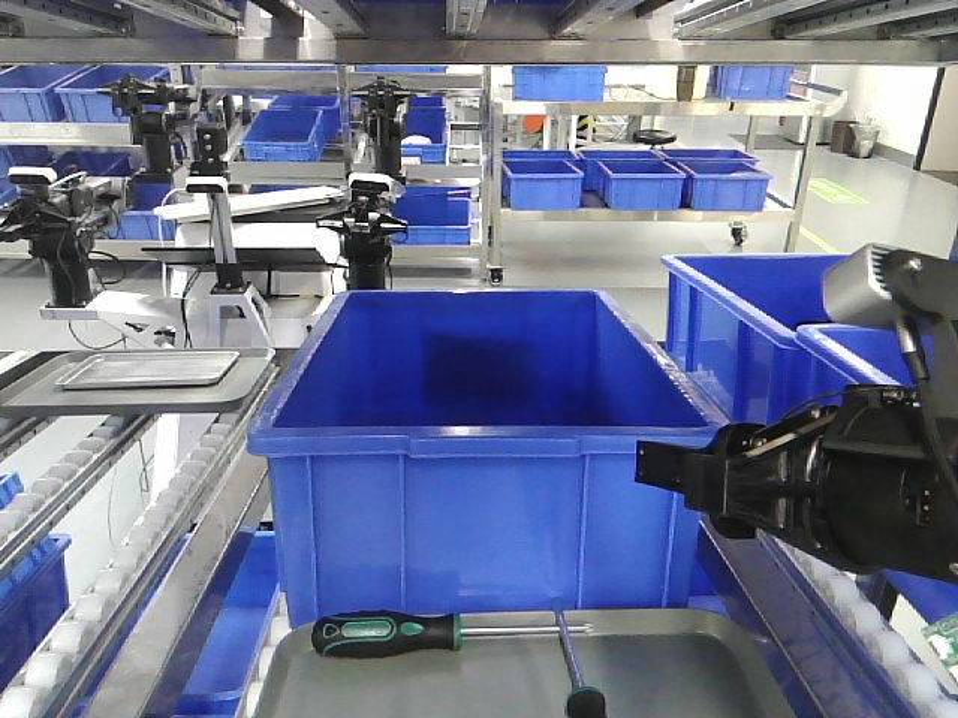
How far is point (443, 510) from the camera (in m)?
0.56
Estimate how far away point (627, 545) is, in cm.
56.8
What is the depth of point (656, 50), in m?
1.03
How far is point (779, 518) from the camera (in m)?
0.27
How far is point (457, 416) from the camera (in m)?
0.99
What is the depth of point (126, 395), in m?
1.07
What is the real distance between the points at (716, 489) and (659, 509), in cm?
31.2
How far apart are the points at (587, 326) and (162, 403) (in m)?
0.61
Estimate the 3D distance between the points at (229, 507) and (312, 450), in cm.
25.8
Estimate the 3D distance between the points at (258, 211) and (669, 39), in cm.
110.5
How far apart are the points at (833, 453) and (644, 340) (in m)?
0.47
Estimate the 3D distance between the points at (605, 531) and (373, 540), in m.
0.18
